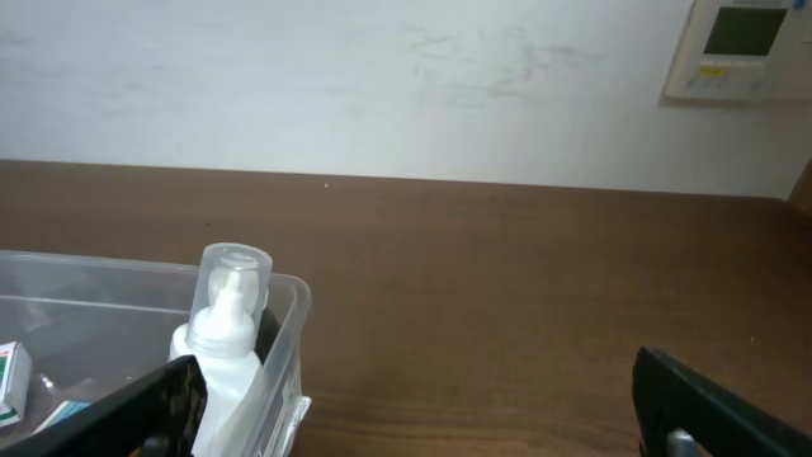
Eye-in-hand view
How far does the arm still need to advance before the fingertips are even with the container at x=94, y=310?

139 millimetres.

Looking at the image, how far left or right of the fingertips is the container?

Left 195 millimetres.

